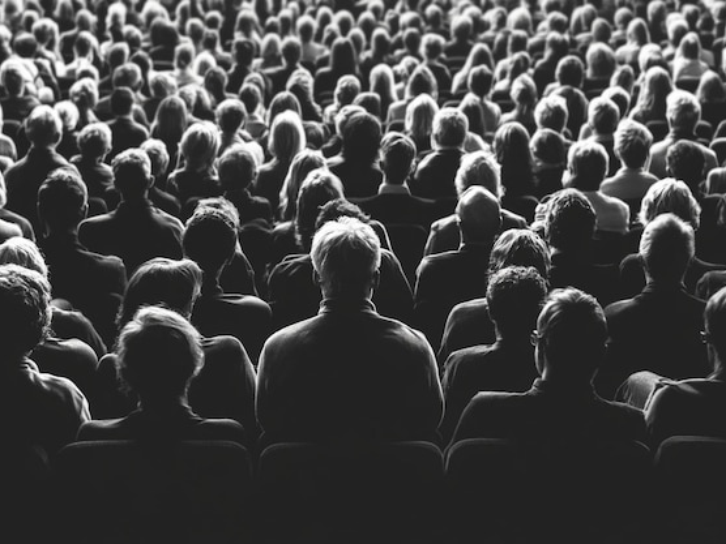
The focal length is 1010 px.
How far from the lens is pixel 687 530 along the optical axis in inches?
121

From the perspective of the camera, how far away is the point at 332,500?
3.04m

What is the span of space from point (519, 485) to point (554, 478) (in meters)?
0.11

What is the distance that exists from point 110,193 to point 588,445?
16.2ft

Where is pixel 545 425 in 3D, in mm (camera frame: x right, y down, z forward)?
(591, 500, 3283)

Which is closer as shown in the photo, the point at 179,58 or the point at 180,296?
the point at 180,296

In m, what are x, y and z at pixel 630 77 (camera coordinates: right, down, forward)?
(2.74, -2.00, 10.40)

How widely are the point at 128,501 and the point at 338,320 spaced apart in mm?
1040

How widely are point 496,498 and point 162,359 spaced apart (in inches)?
44.8

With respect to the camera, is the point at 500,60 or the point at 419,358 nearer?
the point at 419,358

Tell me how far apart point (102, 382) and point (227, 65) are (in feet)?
33.2

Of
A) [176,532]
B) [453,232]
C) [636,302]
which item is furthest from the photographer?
[453,232]

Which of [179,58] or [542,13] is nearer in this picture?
[179,58]

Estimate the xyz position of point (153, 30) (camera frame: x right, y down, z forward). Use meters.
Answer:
(-2.81, -3.24, 13.48)

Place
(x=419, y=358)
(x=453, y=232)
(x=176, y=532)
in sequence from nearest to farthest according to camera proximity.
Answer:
(x=176, y=532) → (x=419, y=358) → (x=453, y=232)

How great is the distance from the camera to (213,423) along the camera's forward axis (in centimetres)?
325

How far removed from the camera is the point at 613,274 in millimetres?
5150

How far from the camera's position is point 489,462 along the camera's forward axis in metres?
3.04

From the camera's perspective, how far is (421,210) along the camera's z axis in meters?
6.51

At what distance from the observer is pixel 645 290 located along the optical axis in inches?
178

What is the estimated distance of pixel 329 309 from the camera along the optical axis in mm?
3690

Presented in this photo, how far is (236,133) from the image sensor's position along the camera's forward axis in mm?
8409

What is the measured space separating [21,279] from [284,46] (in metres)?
9.39
